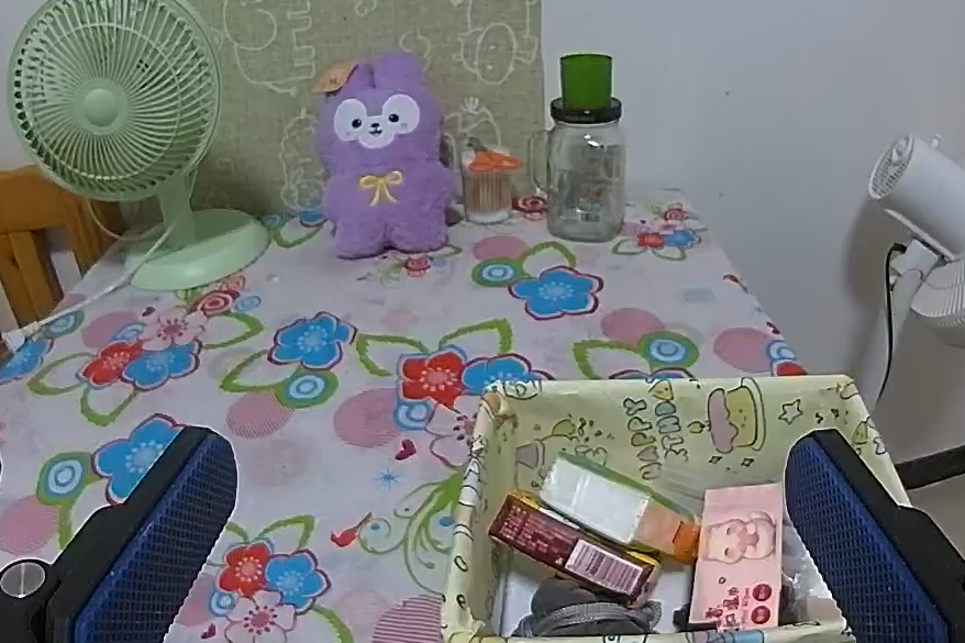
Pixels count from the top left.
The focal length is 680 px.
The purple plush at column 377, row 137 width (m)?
Side to side, the width of the purple plush at column 377, row 137 is about 0.121 meters.

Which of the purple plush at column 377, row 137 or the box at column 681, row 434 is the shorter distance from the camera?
Of the purple plush at column 377, row 137 and the box at column 681, row 434, nearest the camera position is the box.

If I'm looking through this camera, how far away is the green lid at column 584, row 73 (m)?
The green lid at column 584, row 73 appears at a camera distance of 0.633 meters.

